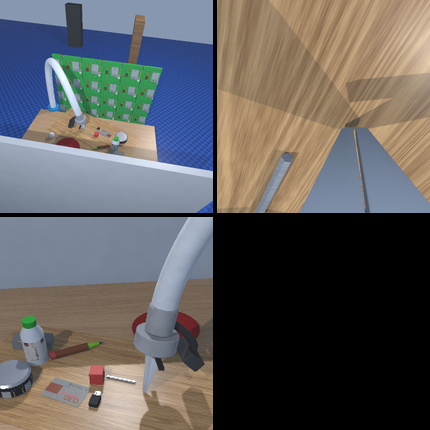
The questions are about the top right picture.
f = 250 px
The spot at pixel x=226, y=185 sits 121 millimetres from the camera.
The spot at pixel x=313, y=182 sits 129 millimetres from the camera.
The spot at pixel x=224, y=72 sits 76 millimetres from the camera.
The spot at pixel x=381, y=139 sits 110 millimetres from the camera.
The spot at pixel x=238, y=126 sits 93 millimetres from the camera.
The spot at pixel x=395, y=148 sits 116 millimetres from the camera.
